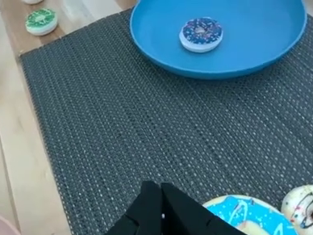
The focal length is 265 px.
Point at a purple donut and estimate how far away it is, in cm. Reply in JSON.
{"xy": [203, 35], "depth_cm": 31.1}
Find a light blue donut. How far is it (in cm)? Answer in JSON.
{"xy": [248, 218], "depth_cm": 19.6}
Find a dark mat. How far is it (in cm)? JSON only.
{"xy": [119, 130], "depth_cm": 28.4}
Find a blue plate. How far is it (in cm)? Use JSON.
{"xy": [239, 60], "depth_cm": 30.0}
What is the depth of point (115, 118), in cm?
29.3
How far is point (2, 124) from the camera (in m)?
0.32
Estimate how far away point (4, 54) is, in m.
0.39
